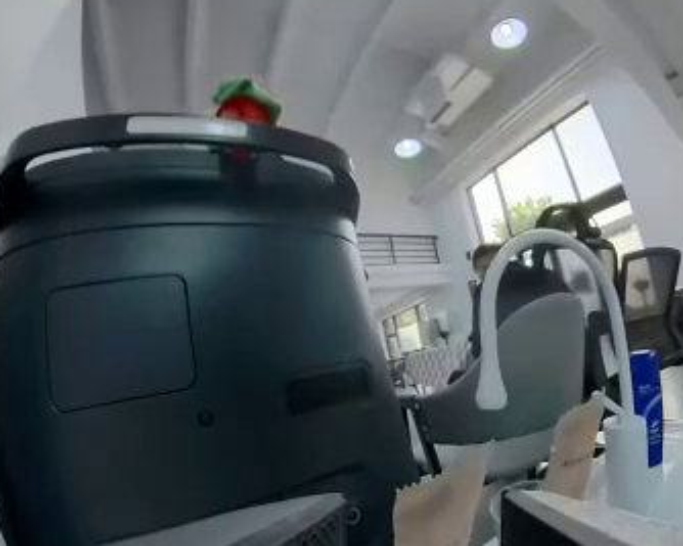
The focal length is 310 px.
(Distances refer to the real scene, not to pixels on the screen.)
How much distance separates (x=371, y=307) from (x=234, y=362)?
0.723 ft

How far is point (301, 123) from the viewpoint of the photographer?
6241 millimetres

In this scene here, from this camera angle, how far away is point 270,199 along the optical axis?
16.59 inches

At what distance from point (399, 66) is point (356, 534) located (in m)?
6.332

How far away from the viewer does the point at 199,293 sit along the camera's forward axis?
0.342m

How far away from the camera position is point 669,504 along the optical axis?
0.557ft

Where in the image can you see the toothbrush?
(440, 538)

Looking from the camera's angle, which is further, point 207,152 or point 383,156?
point 383,156

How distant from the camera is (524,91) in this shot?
4.495 metres

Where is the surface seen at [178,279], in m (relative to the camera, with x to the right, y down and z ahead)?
(-0.177, 0.002, 0.339)

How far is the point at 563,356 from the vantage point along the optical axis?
0.508 meters

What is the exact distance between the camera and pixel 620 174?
347.4 cm

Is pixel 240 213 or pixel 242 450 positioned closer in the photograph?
pixel 242 450

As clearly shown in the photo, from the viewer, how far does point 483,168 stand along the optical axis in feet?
20.762

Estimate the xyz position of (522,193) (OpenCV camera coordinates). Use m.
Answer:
(3.524, -1.776, 5.572)

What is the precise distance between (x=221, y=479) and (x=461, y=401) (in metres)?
0.453

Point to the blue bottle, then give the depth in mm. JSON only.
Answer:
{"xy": [647, 395], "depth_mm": 273}

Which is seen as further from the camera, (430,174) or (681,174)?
(430,174)

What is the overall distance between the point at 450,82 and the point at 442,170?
1847 millimetres
